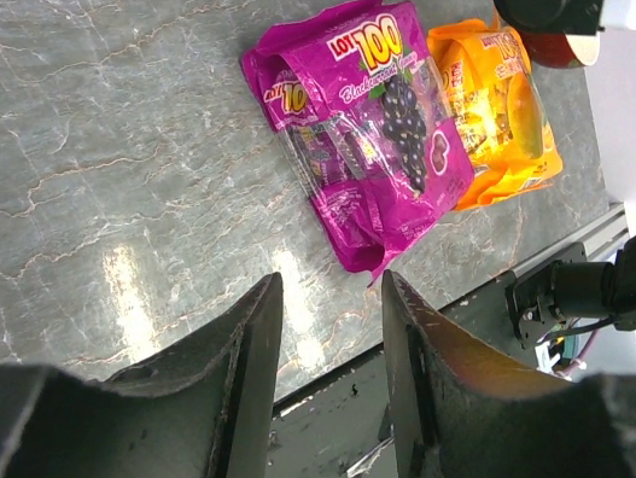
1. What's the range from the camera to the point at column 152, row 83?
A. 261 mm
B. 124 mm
A
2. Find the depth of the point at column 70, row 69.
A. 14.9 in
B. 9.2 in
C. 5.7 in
B
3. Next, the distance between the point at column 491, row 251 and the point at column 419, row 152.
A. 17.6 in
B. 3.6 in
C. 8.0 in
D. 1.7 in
C
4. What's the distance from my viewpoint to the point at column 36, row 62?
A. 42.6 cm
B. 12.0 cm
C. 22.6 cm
C
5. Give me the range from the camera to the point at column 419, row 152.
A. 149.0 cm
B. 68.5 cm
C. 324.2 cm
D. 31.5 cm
D
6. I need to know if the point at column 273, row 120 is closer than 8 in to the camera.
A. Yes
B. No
B
